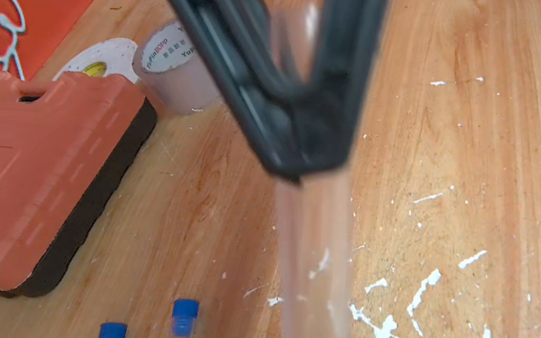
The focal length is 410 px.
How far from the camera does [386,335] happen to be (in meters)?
0.231

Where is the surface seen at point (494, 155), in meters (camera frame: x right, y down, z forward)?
(0.159, -0.009, 0.264)

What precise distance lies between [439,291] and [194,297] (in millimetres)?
173

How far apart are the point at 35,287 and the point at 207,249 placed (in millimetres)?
139

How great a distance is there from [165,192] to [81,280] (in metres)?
0.091

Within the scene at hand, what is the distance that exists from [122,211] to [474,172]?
0.983 feet

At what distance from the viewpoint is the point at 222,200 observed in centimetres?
34.9

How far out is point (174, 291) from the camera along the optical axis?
0.317 metres

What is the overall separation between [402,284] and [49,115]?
13.62 inches

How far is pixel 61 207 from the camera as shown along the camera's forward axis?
1.193 ft

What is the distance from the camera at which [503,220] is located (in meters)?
0.237

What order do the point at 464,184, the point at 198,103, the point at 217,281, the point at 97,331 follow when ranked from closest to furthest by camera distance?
the point at 464,184, the point at 217,281, the point at 97,331, the point at 198,103

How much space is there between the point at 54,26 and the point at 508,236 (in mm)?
688

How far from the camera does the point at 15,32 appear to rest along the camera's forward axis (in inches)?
25.21

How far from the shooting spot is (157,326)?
1.004 ft

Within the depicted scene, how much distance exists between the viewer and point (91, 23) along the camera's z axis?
2.139 feet

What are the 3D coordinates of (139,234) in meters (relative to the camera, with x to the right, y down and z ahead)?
(-0.104, 0.052, 0.365)

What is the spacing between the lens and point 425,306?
0.754 feet

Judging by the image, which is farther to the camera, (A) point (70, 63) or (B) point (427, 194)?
(A) point (70, 63)

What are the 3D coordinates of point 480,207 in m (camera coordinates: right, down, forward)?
(0.140, 0.024, 0.248)

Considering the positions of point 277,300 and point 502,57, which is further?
point 502,57

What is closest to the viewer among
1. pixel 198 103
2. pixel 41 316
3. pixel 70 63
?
pixel 41 316

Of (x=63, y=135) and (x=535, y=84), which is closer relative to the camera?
(x=535, y=84)
